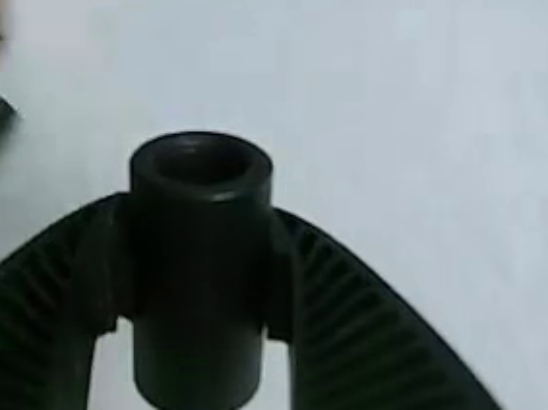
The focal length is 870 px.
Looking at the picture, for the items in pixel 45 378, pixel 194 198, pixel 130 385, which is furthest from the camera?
pixel 130 385

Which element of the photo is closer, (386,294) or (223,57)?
(386,294)

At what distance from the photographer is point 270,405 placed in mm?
216

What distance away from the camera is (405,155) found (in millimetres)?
231

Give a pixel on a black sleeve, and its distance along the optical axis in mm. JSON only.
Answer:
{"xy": [198, 316], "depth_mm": 130}

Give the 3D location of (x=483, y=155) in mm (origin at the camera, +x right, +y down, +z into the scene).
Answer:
(54, -13, 231)

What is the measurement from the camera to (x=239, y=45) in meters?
0.241

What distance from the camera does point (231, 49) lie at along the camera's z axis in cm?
24.1

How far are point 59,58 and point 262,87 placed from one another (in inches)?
2.31

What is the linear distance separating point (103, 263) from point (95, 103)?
123 millimetres

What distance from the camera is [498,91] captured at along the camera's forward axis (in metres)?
0.235

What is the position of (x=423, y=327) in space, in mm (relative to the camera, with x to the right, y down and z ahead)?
(18, 15, 109)

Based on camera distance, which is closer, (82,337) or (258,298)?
(82,337)

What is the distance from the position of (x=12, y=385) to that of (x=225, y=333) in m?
0.043

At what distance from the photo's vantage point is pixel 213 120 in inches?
9.25

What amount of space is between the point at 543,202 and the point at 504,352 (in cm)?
4.0

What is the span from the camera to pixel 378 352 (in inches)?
4.07

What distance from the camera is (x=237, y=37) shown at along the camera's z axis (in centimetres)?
24.2
